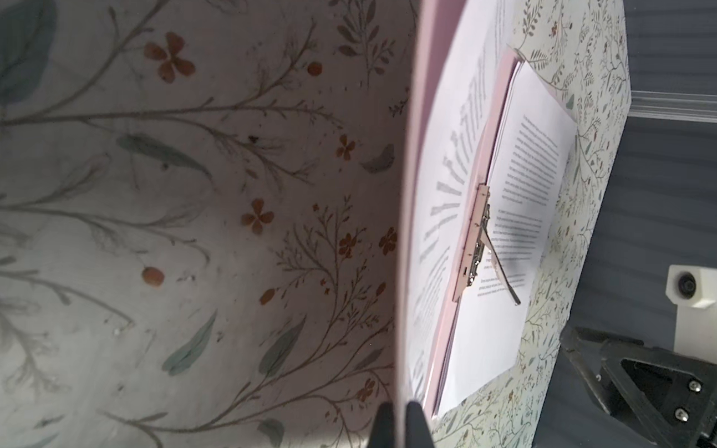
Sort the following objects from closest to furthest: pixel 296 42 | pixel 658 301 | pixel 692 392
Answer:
1. pixel 296 42
2. pixel 692 392
3. pixel 658 301

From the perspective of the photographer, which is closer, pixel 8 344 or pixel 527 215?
pixel 8 344

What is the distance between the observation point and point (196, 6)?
0.127m

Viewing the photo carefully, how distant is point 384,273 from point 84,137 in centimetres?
16.1

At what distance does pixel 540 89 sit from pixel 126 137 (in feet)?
1.153

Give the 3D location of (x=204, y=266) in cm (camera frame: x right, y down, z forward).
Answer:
(-5.8, 1.5, 15.1)

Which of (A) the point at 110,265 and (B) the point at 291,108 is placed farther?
(B) the point at 291,108

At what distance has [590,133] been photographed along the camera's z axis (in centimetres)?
53.1

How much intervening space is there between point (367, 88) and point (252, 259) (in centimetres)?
9.6

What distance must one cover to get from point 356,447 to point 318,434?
1.94 inches

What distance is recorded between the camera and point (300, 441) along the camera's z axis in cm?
21.6

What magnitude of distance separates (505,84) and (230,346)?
259mm

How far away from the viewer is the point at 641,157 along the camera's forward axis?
29.46 inches

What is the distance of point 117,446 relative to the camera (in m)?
0.145

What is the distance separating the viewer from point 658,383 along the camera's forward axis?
270mm

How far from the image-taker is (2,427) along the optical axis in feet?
0.396

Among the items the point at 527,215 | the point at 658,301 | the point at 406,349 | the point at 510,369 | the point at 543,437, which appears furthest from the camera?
the point at 543,437

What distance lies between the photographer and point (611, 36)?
49.6cm

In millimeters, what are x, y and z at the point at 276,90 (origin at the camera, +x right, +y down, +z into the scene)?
(-32, -51, 154)

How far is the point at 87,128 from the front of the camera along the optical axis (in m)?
0.116

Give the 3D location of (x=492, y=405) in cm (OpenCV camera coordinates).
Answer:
(17.3, 21.5, 46.7)

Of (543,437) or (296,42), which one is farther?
(543,437)

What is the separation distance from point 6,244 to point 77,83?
0.146ft
